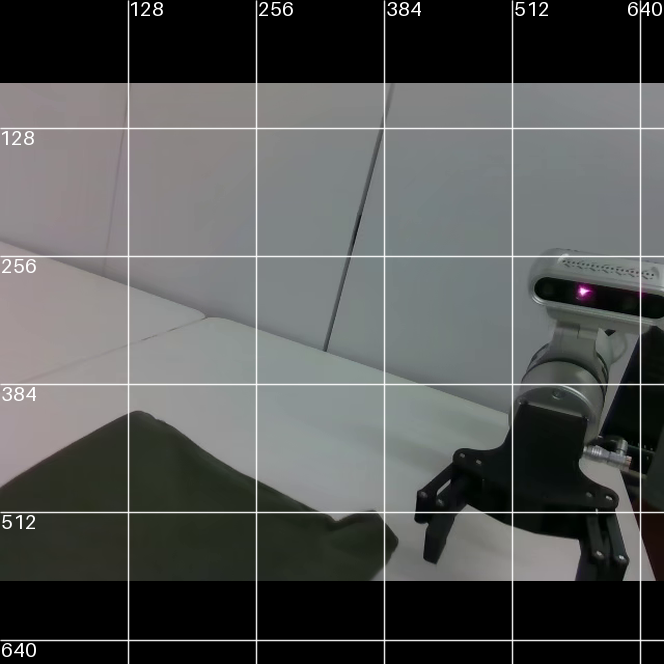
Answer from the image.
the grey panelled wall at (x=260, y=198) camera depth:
92.1 cm
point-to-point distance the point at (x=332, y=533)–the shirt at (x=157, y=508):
13.2 cm
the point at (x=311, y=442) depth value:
63.1 cm
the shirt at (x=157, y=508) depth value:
46.5 cm
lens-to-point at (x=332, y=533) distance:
48.4 cm
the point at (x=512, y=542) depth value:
54.0 cm
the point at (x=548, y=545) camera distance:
55.0 cm
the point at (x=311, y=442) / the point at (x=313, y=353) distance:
29.0 cm
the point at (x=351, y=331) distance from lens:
92.4 cm
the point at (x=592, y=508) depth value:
37.9 cm
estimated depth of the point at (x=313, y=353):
90.9 cm
